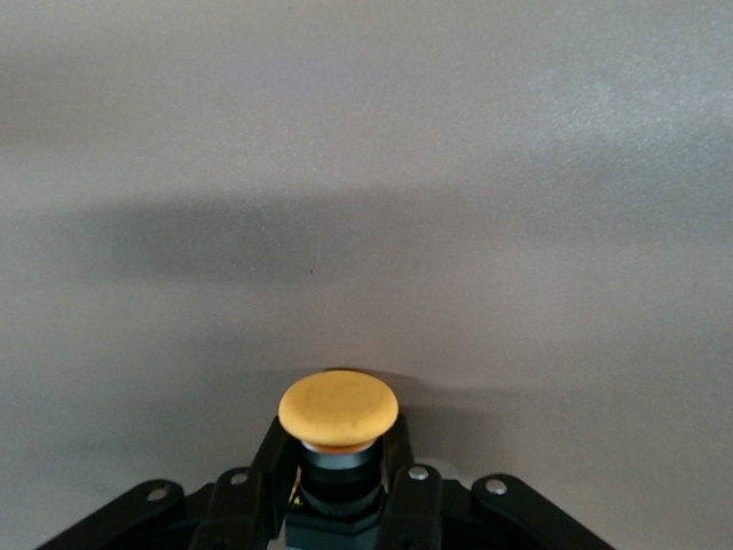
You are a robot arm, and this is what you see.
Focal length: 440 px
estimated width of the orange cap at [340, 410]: 38 millimeters
